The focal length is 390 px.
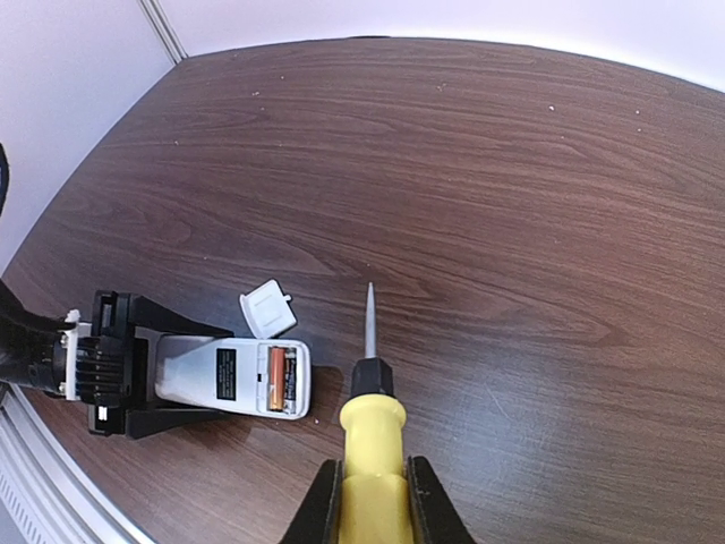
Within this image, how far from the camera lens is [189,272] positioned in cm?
35.6

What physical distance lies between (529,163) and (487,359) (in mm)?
201

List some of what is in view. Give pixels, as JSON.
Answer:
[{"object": "dull grey metal shaft", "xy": [369, 319]}]

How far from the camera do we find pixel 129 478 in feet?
0.824

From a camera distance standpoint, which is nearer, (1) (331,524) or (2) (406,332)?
(1) (331,524)

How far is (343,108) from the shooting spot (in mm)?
448

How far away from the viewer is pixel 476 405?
0.240 m

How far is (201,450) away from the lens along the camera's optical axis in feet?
0.843

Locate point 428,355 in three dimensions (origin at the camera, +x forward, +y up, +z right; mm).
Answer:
(266, -61, 43)

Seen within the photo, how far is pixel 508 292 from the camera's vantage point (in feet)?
0.912

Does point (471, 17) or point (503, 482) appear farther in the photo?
point (471, 17)

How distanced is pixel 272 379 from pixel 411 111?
32.8 cm

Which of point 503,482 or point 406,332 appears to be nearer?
point 503,482

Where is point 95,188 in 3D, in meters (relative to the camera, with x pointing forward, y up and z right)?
(0.505, 0.131, -0.440)

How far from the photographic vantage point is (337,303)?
0.303m

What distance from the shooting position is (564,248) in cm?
28.6

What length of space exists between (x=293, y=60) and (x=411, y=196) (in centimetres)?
38.8

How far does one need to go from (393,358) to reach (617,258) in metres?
0.201
